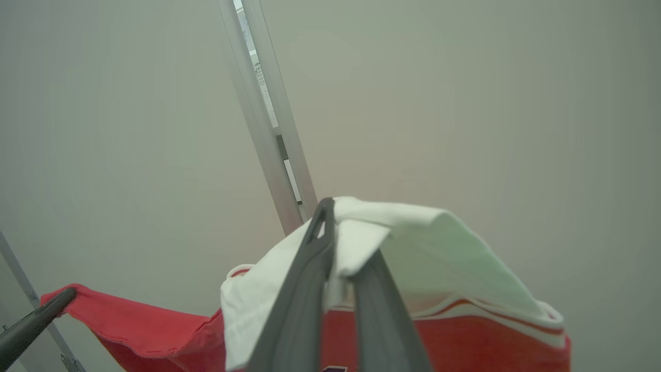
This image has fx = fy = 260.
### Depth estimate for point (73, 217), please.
around 59.7 cm

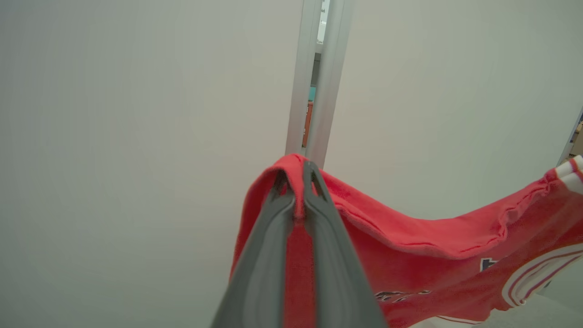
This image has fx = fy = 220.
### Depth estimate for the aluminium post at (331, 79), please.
around 39.1 cm

